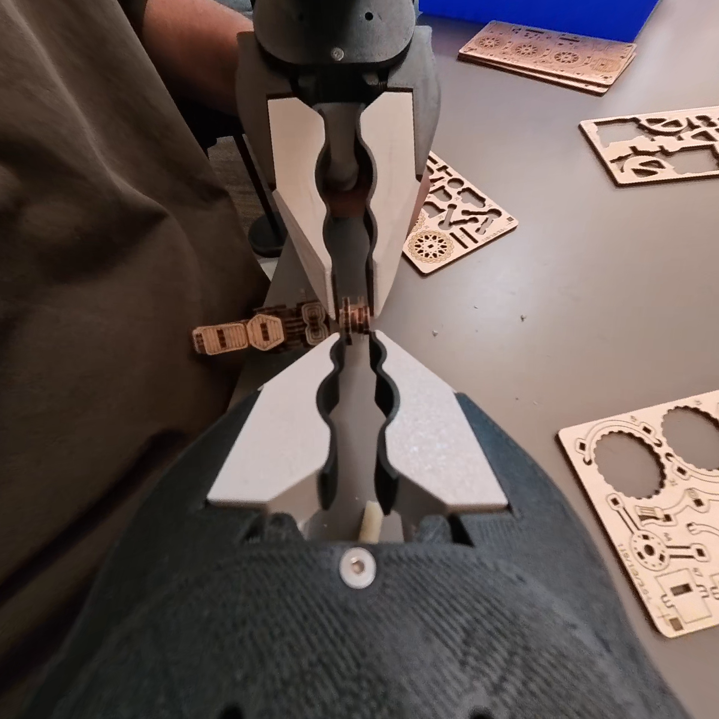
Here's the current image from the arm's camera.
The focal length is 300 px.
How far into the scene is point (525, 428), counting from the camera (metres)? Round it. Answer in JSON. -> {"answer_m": 0.17}
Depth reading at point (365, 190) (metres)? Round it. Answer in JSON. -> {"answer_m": 0.20}
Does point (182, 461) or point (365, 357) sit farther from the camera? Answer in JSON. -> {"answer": "point (365, 357)"}
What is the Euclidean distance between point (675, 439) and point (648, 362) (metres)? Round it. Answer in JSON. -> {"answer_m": 0.05}
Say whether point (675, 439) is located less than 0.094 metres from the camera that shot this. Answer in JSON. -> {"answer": false}
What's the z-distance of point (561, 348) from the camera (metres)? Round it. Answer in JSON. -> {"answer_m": 0.19}
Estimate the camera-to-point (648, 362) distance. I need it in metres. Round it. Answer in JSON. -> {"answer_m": 0.18}
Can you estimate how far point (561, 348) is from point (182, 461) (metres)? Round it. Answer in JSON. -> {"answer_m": 0.21}
